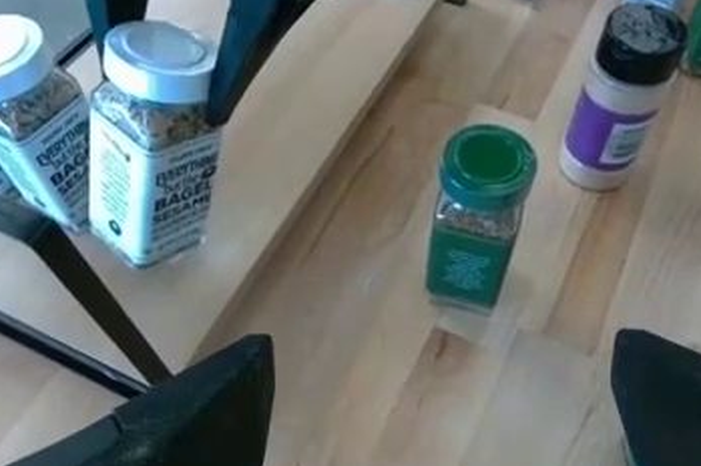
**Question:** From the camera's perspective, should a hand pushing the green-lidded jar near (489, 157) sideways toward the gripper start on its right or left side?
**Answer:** Right

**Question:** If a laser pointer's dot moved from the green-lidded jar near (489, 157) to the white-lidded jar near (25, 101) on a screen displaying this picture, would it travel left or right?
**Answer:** Left

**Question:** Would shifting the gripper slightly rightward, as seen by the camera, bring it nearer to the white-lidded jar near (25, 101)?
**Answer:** No

